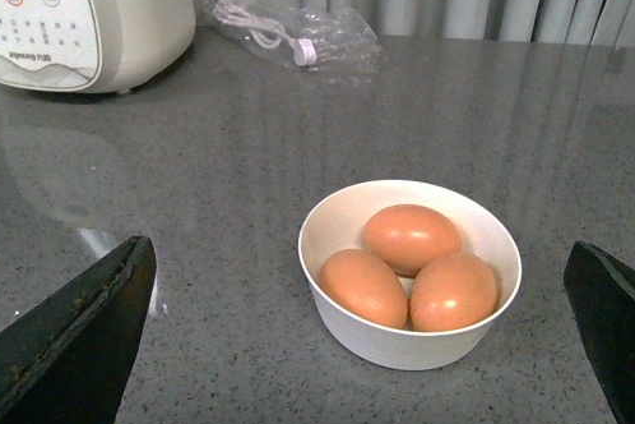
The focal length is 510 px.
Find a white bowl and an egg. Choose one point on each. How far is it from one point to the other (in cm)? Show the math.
White bowl: pixel (330, 230), depth ~ 30.1 cm
Egg: pixel (353, 279), depth ~ 25.7 cm
Offset across the image ~ 2.0 cm
Depth offset = 30.1 - 25.7 = 4.4 cm
Distance = sqrt(offset across the image**2 + depth offset**2) = sqrt(2.0**2 + 4.4**2) = 4.8 cm
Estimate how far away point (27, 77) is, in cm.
48.5
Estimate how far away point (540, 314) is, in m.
0.29
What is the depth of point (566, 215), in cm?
36.6
